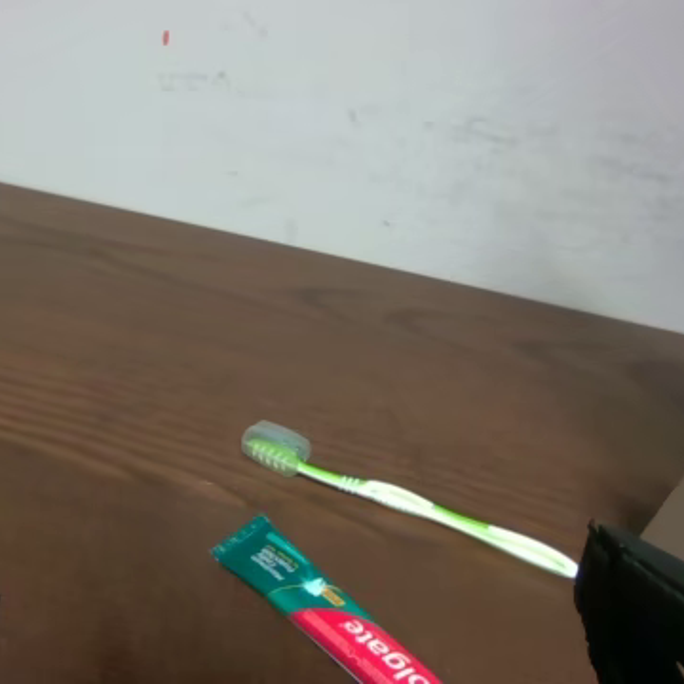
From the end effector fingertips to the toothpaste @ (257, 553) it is 20.6 centimeters.
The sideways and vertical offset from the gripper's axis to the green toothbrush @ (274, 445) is 0.2 centimeters to the right and 13.6 centimeters down.
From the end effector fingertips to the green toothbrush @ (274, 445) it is 26.0 centimeters.
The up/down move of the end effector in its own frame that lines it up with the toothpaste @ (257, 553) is 14.5 centimeters down.
